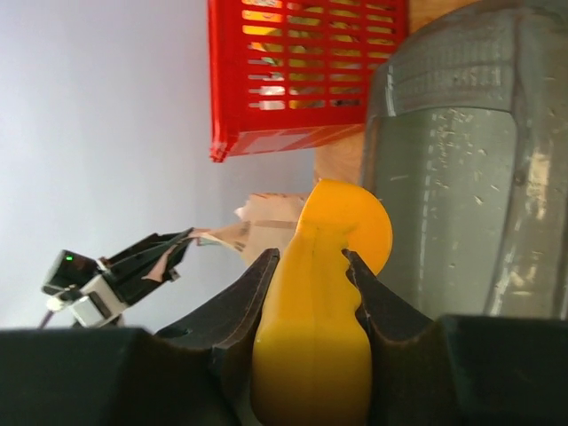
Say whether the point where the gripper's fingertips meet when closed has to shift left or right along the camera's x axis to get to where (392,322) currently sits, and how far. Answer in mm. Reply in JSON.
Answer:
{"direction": "right", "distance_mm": 18}

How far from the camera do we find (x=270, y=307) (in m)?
0.09

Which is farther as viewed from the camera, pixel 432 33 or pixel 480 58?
pixel 432 33

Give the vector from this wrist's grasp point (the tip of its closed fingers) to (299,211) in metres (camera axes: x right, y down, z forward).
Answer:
(0.017, -0.019, 0.346)

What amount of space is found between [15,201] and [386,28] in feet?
2.90

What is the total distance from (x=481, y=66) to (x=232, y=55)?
252mm

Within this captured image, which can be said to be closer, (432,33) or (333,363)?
(333,363)

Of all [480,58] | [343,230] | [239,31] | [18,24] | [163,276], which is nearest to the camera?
[343,230]

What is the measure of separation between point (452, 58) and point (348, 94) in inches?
7.13

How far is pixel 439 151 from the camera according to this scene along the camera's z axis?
409 millimetres

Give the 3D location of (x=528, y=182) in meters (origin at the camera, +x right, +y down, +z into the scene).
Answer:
(0.134, -0.017, 0.199)

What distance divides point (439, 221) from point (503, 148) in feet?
0.40

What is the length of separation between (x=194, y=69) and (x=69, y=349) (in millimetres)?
910

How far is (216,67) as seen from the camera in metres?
0.40

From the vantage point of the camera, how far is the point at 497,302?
219mm

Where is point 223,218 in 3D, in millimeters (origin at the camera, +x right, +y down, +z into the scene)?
(-157, 15, 1011)

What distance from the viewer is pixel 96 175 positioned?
0.91 meters

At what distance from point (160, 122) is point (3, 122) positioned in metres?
0.32

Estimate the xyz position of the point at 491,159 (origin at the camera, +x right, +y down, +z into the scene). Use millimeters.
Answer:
(188, -49, 331)

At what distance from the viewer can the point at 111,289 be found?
1.722 feet

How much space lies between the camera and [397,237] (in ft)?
1.49

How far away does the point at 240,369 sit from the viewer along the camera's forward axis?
0.07m

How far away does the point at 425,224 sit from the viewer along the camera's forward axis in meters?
0.44

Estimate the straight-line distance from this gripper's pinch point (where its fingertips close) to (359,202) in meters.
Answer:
0.05

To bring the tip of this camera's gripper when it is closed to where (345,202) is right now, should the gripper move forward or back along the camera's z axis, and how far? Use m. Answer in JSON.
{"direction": "forward", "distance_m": 0.032}

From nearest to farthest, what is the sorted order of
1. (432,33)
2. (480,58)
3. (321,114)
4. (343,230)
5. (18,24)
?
(343,230) < (480,58) < (432,33) < (321,114) < (18,24)

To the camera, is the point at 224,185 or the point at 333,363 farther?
the point at 224,185
